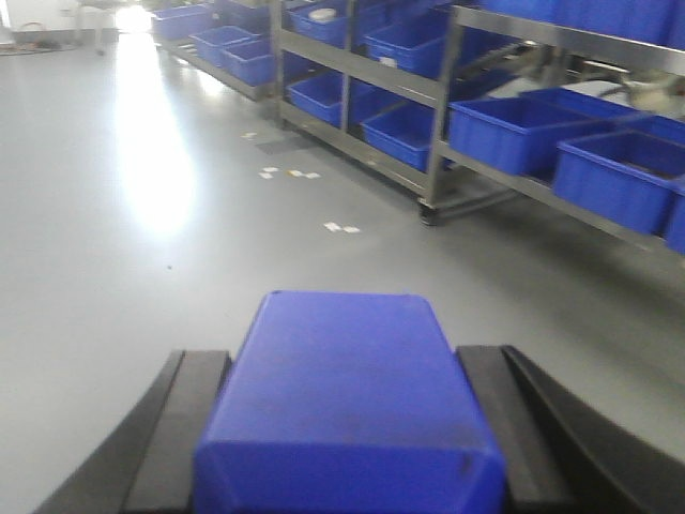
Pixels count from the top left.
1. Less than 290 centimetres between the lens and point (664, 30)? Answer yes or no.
yes
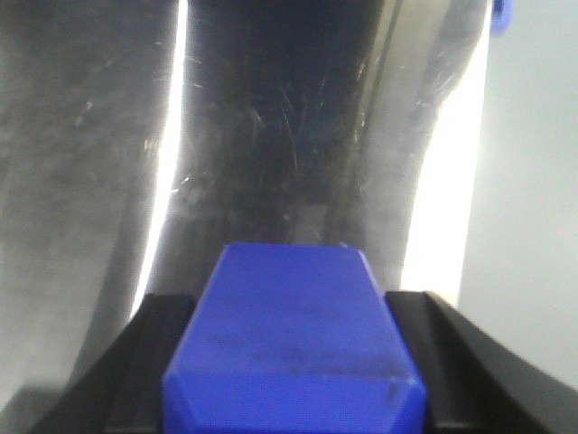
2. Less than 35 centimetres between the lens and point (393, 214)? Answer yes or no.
yes
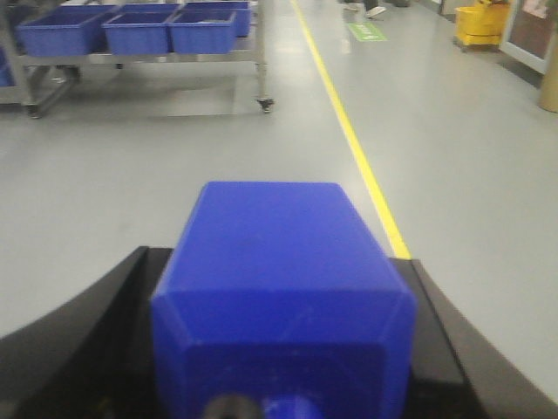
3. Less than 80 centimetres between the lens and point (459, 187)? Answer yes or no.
no
